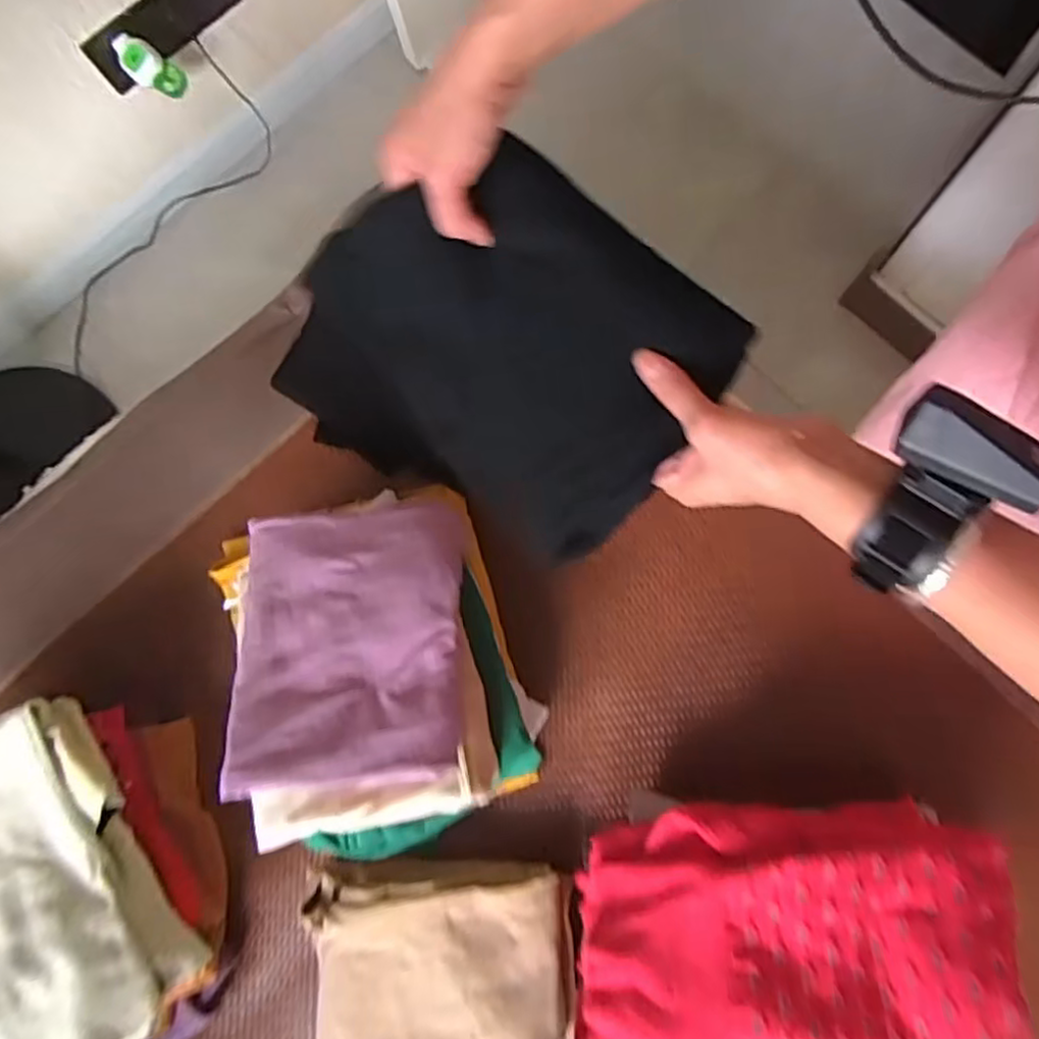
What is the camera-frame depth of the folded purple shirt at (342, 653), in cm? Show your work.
Opposite edges: (347, 507), (349, 790)
True size across the line of sight ~ 21.3 cm
Size in the image = sqrt((349 - 347)**2 + (790 - 507)**2) = 283 px
Focal length ~ 690 px
Depth = focal length * true size / size in the image = 690 * 21.3 / 283 = 51.9 cm
